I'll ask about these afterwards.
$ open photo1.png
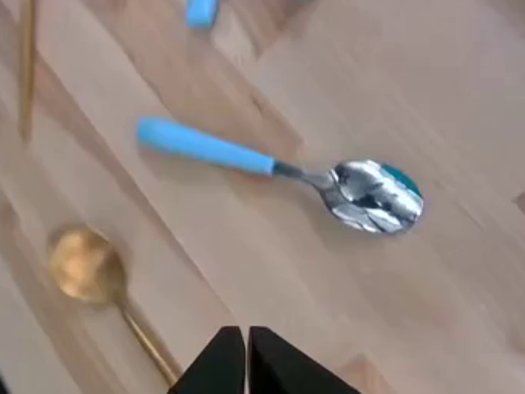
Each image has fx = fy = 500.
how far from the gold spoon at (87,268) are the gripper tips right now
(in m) 0.193
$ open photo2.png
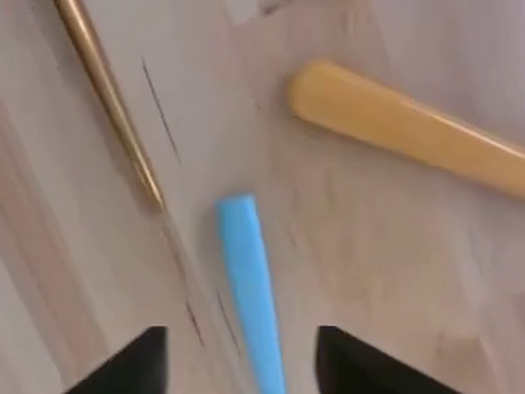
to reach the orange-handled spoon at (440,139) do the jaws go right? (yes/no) yes
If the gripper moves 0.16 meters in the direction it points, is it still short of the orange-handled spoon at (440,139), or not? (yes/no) no
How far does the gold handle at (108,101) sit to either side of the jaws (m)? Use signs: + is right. -0.046
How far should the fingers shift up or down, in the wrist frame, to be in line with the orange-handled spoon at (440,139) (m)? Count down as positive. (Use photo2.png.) -0.036
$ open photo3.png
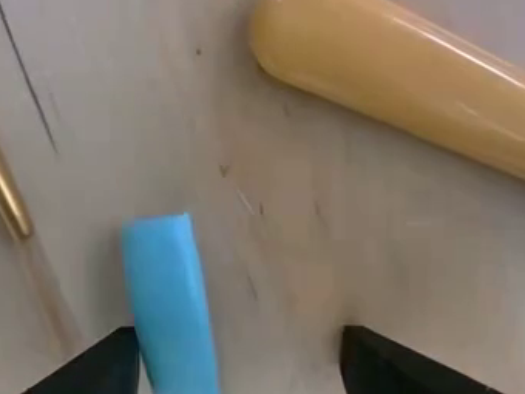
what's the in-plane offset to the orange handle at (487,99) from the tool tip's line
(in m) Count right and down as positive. 0.037, -0.052
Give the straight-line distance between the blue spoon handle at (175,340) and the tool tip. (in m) 0.021
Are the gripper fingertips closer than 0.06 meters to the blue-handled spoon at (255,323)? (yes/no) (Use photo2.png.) no
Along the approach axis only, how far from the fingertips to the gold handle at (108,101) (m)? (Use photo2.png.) 0.094
